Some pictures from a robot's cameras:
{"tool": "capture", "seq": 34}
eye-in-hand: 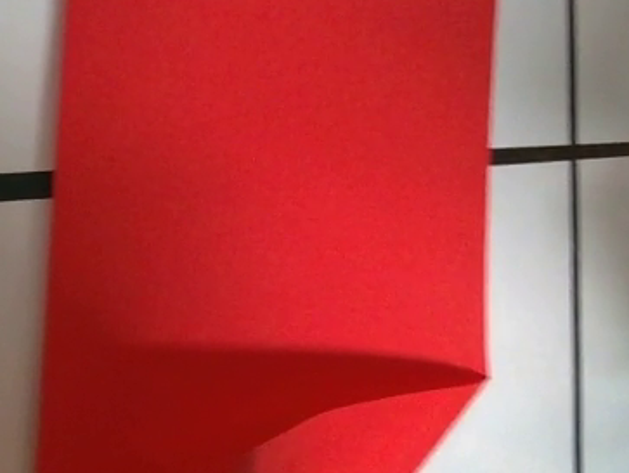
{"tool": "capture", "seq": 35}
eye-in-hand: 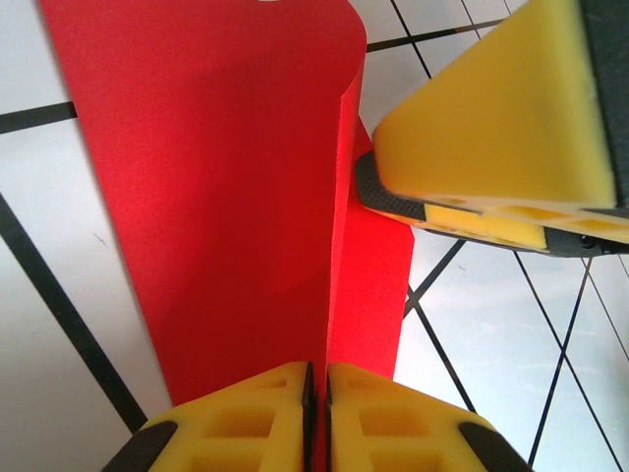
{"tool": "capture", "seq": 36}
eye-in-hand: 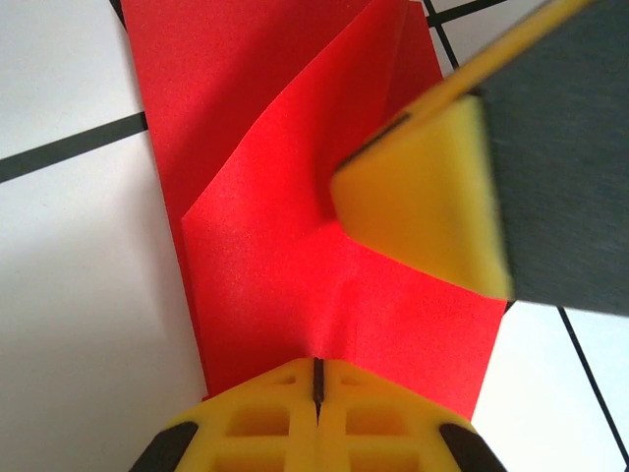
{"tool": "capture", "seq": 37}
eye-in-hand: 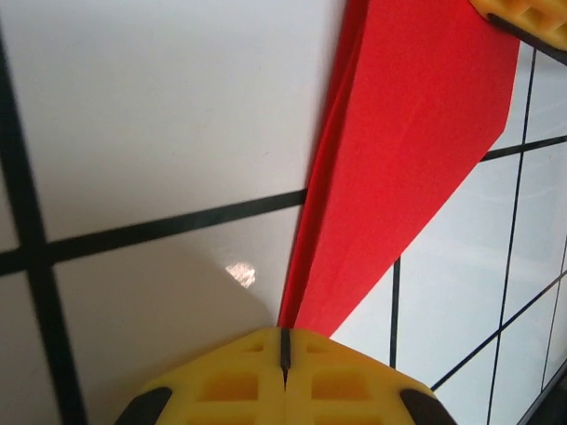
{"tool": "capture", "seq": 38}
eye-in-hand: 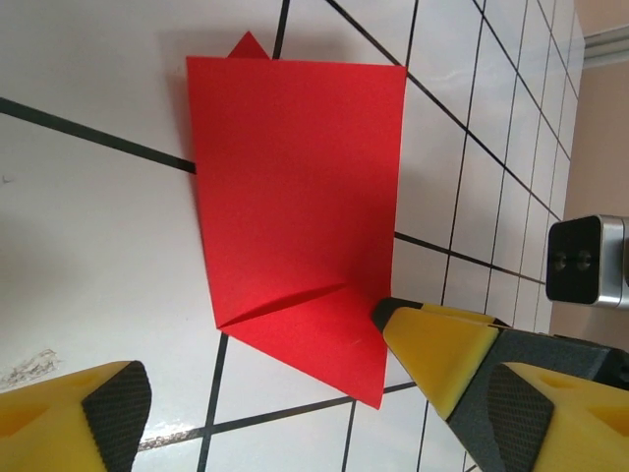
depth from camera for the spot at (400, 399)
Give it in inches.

about 10.6 inches

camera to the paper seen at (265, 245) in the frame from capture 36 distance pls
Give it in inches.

about 3.6 inches

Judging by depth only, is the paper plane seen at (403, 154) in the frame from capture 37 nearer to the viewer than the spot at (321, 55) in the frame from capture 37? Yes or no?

no

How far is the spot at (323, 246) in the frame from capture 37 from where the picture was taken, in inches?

about 4.0 inches

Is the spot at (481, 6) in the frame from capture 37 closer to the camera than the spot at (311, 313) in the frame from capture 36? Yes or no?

no

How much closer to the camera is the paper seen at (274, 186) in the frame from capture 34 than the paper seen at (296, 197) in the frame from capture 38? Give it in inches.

1.6 inches

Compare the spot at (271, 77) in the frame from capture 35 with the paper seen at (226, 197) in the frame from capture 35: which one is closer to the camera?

the paper seen at (226, 197) in the frame from capture 35

